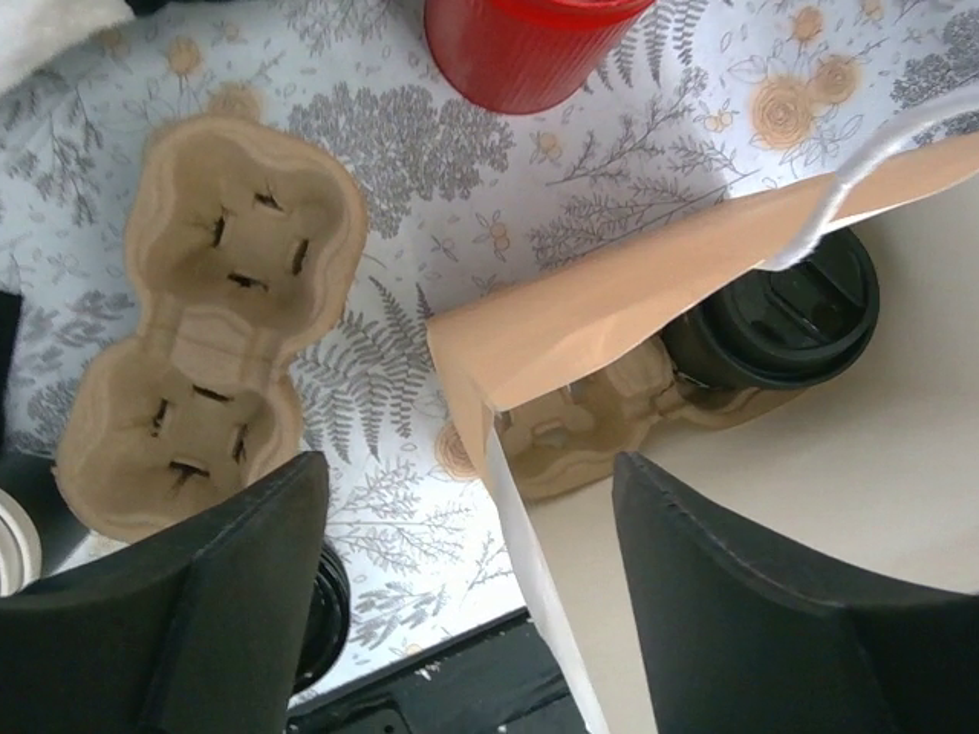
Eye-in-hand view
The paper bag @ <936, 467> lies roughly 0.21 m from the fingertips.
